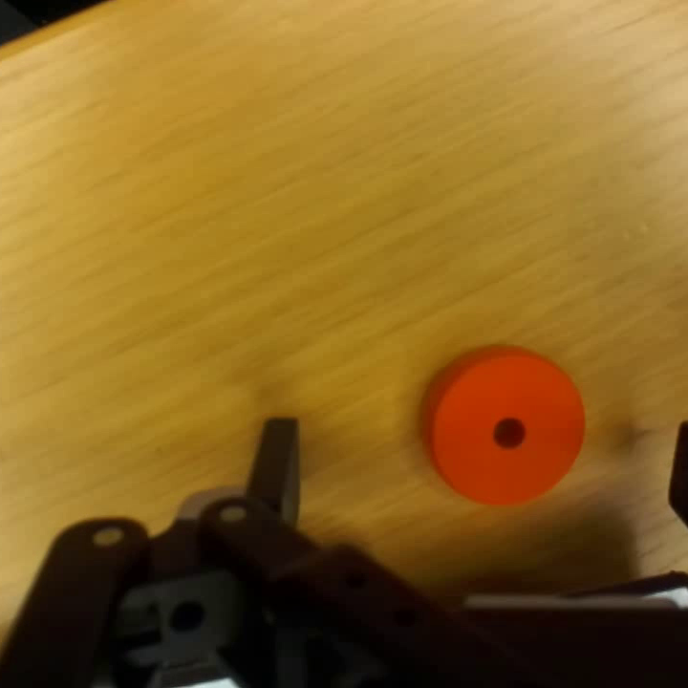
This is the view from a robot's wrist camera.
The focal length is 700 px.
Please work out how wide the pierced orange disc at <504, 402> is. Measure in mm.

36 millimeters

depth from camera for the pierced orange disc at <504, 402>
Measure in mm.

155 millimeters

